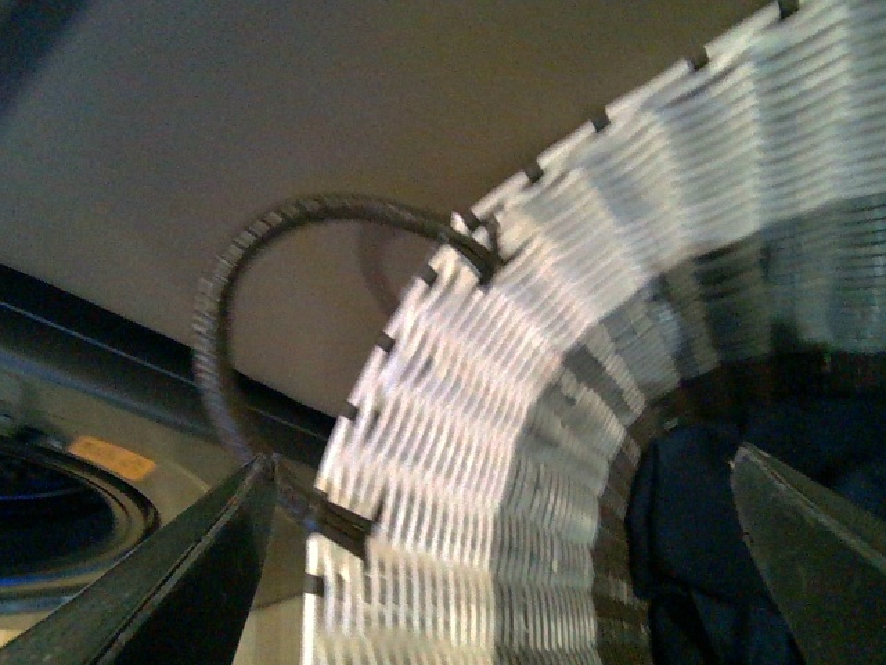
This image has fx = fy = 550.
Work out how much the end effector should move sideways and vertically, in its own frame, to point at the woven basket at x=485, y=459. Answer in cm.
It's 1.4 centimetres right and 13.8 centimetres down in the gripper's frame.
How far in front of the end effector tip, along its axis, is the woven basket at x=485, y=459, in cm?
15.2 centimetres ahead.
